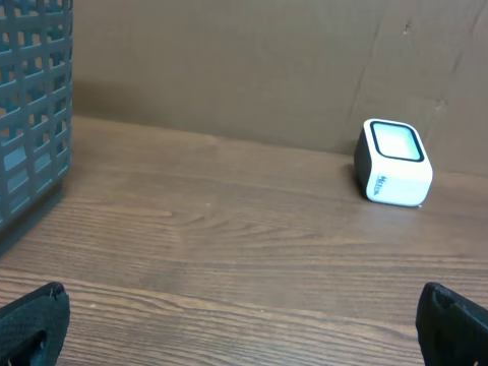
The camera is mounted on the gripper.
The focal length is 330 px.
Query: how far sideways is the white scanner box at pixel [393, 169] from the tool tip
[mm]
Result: Right by 215 millimetres
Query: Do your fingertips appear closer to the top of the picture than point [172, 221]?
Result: No
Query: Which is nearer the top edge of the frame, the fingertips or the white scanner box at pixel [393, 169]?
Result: The white scanner box at pixel [393, 169]
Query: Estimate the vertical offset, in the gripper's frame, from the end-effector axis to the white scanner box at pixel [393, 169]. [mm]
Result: Down by 110 millimetres
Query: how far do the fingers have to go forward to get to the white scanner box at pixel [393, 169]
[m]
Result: 0.349 metres
